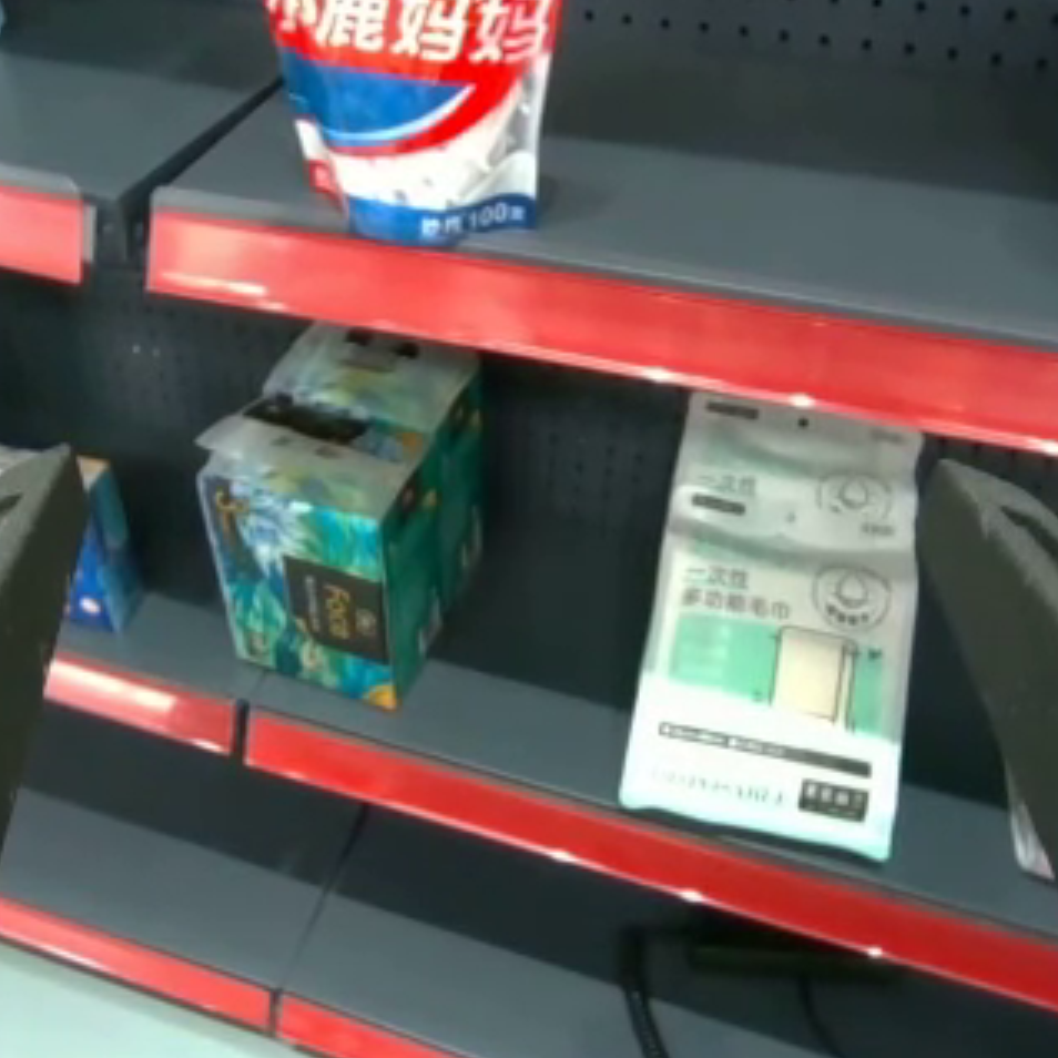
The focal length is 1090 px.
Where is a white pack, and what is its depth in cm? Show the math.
Location: (766, 730)
Endpoints: (656, 603), (908, 647)
Apparent size = sqrt((908 - 656)^2 + (647 - 603)^2) = 256 px
True size: about 16.4 cm
Depth = focal length * true size / apparent size = 1090 * 16.4 / 256 = 69.8 cm
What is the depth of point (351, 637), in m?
0.73
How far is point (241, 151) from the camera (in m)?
0.55
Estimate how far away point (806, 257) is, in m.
0.48
